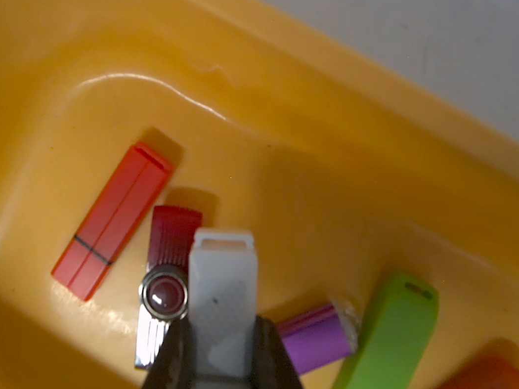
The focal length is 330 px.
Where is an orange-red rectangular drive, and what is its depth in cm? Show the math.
Position in the image: (114, 220)
Edges: (67, 287), (156, 153)
Size in the image = sqrt((156 - 67)^2 + (287 - 153)^2) = 161 px
True size: about 5.6 cm
Depth = focal length * true size / size in the image = 330 * 5.6 / 161 = 11.5 cm
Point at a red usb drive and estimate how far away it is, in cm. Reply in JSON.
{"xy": [174, 243], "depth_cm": 11.6}
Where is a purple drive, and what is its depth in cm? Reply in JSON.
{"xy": [318, 341], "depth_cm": 11.7}
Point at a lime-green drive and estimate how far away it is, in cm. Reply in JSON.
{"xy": [384, 351], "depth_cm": 11.3}
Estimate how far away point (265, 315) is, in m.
0.122
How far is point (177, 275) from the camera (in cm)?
11.4
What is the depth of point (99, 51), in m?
0.117
